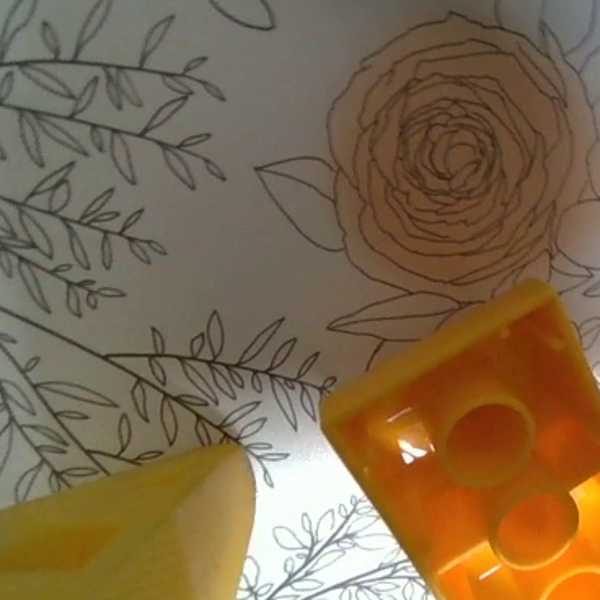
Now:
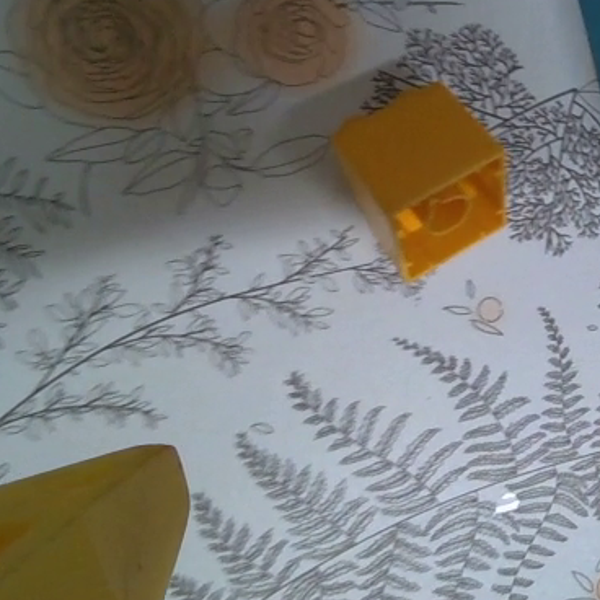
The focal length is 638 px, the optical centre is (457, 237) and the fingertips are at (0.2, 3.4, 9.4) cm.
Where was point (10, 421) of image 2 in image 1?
out of view
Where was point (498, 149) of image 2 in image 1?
out of view
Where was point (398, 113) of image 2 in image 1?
out of view
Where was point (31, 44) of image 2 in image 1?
[353, 153]
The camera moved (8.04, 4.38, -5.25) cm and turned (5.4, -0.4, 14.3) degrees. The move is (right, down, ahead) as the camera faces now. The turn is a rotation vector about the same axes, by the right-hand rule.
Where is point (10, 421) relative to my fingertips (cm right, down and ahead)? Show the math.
Match in image 1: out of view, so can't triangulate
Estimated depth ≈ 14.5 cm
Right of the camera = (x − centre x) × depth ÷ focal length = (10 − 457) × 14.5 ÷ 638 = -10.2 cm
Down from the camera = (y − centre y) × depth ÷ focal length = (421 − 237) × 14.5 ÷ 638 = 4.2 cm
From the fingertips = (right, down, depth) − fingertips = (-10.2, 4.2, 14.5) − (0.2, 3.4, 9.4) = (-10.4, 0.8, 5.1) cm
Would the fingertips close on that exact spot? no
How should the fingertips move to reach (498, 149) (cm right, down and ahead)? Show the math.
Match in image 1: out of view, so can't triangulate
Estimated depth ≈ 14.5 cm
Right of the camera = (x − centre x) × depth ÷ focal length = (498 − 457) × 14.5 ÷ 638 = 0.9 cm
Down from the camera = (y − centre y) × depth ÷ focal length = (149 − 237) × 14.5 ÷ 638 = -2.0 cm
From the fingertips = (right, down, depth) − fingertips = (0.9, -2.0, 14.5) − (0.2, 3.4, 9.4) = (0.7, -5.4, 5.1) cm
Would the fingertips close on that exact spot? no
